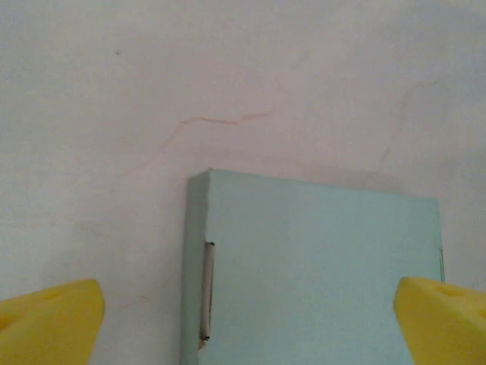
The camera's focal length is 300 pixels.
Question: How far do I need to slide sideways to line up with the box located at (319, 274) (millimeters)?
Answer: 45 millimeters right

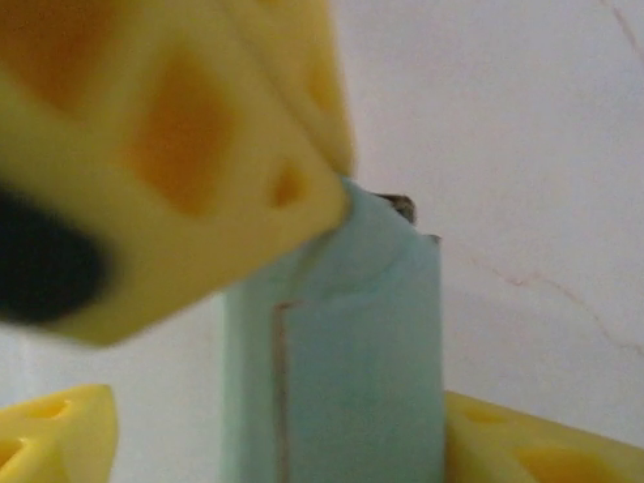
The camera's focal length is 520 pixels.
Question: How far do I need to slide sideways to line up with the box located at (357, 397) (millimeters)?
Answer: 12 millimeters right

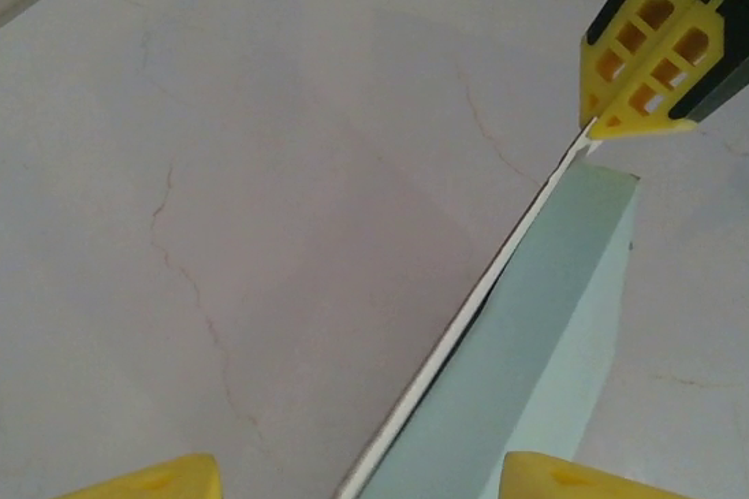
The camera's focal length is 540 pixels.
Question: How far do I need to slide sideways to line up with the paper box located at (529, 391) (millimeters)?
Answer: 52 millimeters right

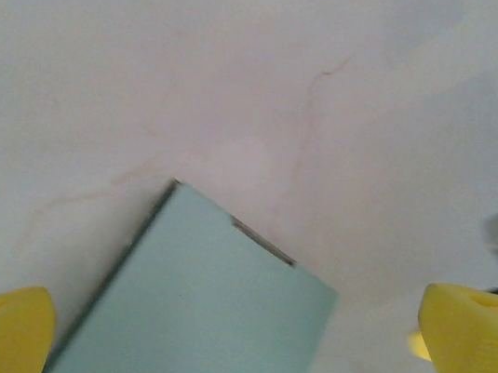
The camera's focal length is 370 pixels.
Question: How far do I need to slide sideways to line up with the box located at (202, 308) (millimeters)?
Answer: 18 millimeters left

